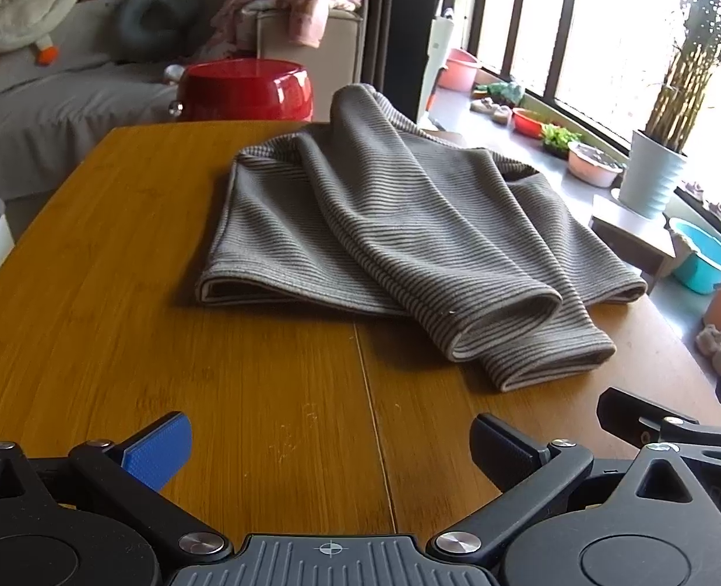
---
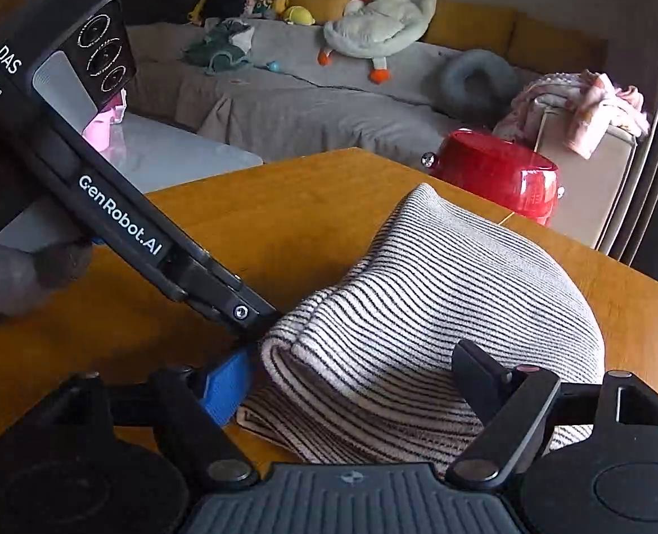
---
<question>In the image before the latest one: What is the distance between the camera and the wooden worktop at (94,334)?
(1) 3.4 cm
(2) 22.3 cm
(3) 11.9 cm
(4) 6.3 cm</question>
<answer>(2)</answer>
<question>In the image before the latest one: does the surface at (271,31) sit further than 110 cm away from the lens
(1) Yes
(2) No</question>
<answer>(2)</answer>
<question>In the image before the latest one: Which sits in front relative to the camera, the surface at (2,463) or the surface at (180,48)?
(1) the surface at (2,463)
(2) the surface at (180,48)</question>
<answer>(1)</answer>
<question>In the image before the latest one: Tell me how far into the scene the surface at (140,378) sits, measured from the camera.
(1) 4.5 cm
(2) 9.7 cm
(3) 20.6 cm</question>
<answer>(3)</answer>
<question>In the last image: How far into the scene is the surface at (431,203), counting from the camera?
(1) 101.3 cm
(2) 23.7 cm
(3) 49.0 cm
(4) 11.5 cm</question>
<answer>(2)</answer>
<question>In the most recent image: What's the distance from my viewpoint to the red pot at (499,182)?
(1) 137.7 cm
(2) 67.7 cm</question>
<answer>(2)</answer>
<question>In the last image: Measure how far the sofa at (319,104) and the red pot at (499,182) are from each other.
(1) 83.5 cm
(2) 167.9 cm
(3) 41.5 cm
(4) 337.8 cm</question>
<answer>(1)</answer>
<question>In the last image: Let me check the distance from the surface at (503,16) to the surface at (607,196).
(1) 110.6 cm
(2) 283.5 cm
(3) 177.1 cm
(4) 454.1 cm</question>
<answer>(1)</answer>
